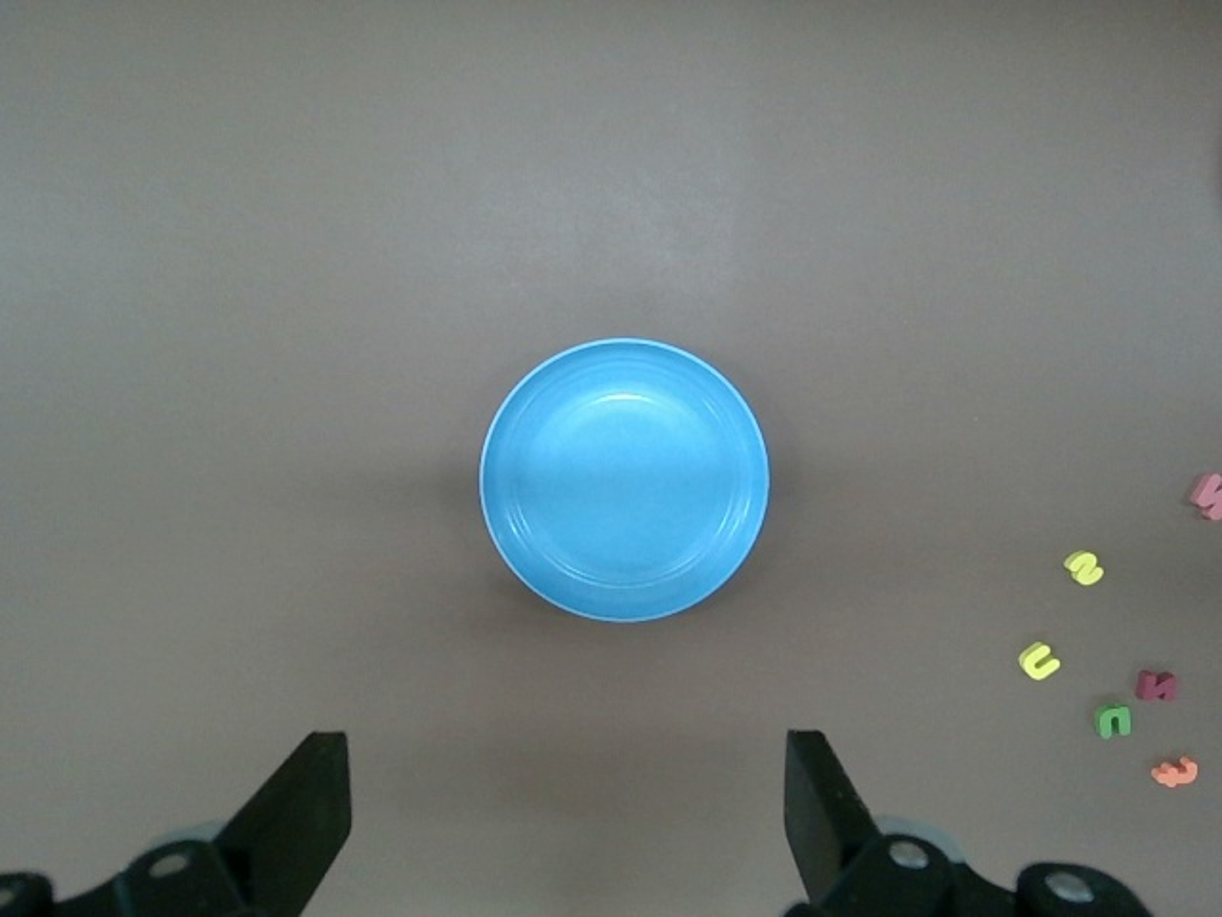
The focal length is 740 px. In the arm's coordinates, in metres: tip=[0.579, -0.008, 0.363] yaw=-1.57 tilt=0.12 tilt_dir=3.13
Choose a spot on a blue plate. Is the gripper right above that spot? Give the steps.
Blue plate: pixel (625, 459)
Spot straight below the gripper: (603, 449)
Error right in the picture ≈ 0.016 m
Error up in the picture ≈ -0.007 m
Picture right, in the arm's axes = (cos(yaw), sin(yaw)) = (cos(-1.57), sin(-1.57)) = (0.001, -1.000)
Picture up, in the arm's axes = (-sin(yaw), cos(yaw)) = (1.000, 0.001)
Move = error right · picture right + error up · picture up = 0.016 · (0.001, -1.000) + (-0.007) · (1.000, 0.001) = (-0.007, -0.016) m
New position = tip + move = (0.579, -0.008) + (-0.007, -0.016) = (0.572, -0.024) m
Distance to move = √((-0.007)² + (-0.016)²) = 0.017 m
Lined up (within 0.02 m)? 0.017 < 0.02, so yes
